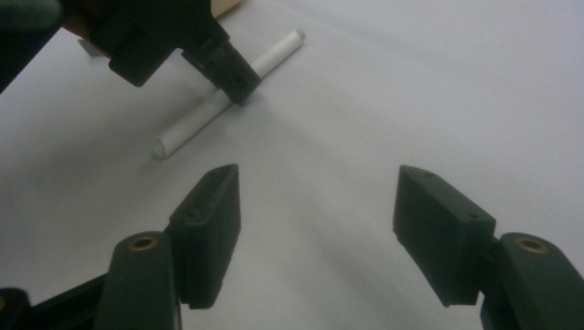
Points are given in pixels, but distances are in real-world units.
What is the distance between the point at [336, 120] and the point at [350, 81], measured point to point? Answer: I get 0.038 metres.
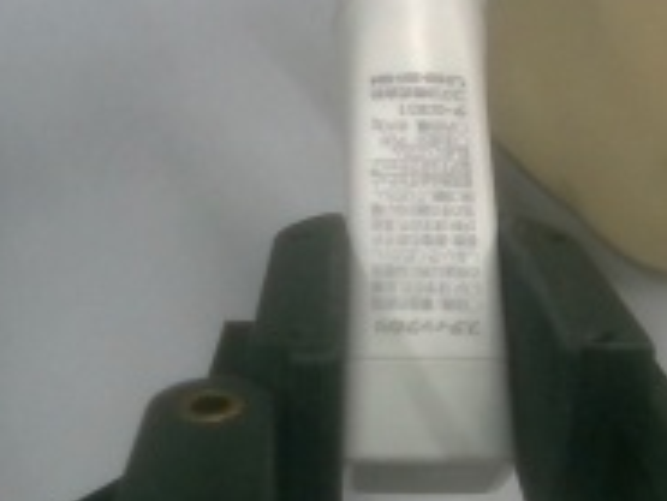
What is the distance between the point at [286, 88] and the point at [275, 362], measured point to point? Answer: I get 0.174 metres.
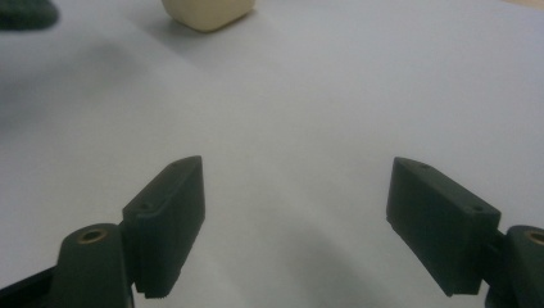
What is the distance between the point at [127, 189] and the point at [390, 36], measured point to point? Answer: I get 0.253 metres.
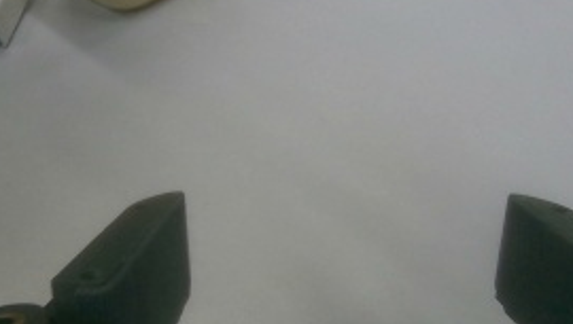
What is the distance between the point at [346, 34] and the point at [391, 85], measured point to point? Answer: I get 0.050 metres.
